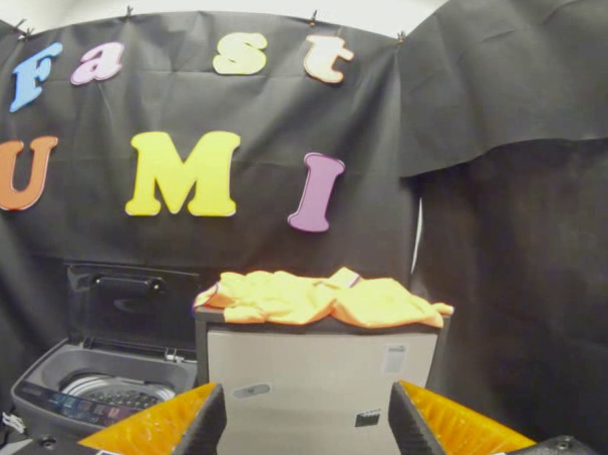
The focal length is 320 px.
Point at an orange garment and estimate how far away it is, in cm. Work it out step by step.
Pixel: (263, 296)
Opposite edges: (204, 292), (427, 300)
Apparent span = √((427 − 204)² + (300 − 292)²) = 223 px
Real span ≈ 35.2 cm
Depth = focal length × real span ÷ apparent span = 320 × 35.2 ÷ 223 = 50.5 cm
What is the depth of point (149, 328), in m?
0.68
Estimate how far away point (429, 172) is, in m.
0.97
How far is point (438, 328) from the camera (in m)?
0.47
